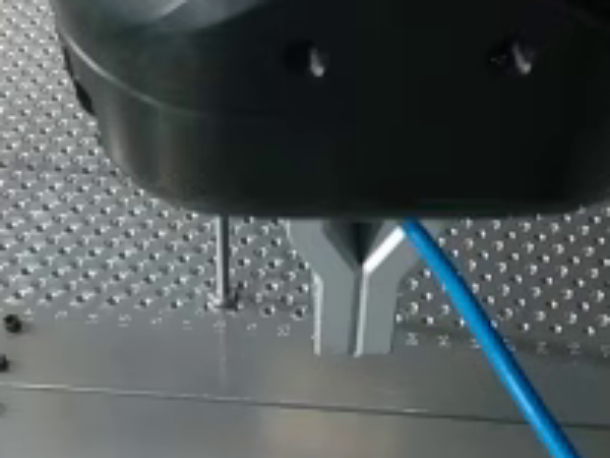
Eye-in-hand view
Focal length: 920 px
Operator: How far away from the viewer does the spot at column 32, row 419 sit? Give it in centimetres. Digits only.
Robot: 51.8
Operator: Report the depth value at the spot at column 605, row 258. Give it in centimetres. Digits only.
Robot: 63.1
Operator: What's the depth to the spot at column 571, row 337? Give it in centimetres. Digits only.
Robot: 58.1
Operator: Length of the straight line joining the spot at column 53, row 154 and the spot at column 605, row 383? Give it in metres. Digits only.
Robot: 0.411
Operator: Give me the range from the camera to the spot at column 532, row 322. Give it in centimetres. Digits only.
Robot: 58.8
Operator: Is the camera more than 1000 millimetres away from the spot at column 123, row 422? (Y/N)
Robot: N
